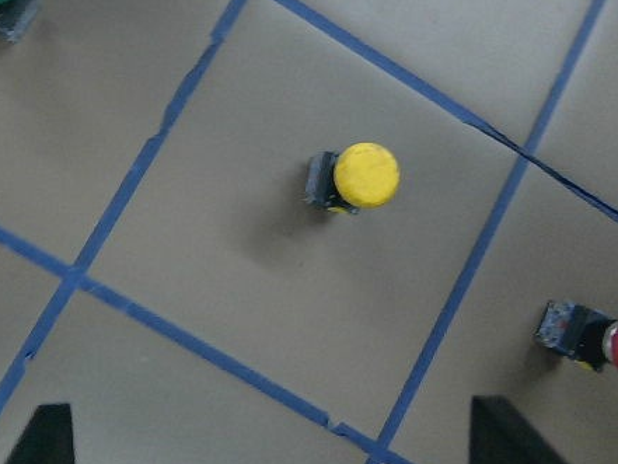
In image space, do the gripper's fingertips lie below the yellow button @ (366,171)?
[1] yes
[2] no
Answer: [1]
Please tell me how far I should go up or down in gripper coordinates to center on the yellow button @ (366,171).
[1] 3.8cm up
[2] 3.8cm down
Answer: [1]
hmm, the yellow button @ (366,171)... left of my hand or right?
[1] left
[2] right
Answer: [2]
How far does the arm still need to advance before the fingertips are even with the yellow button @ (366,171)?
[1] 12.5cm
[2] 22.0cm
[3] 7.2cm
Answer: [2]
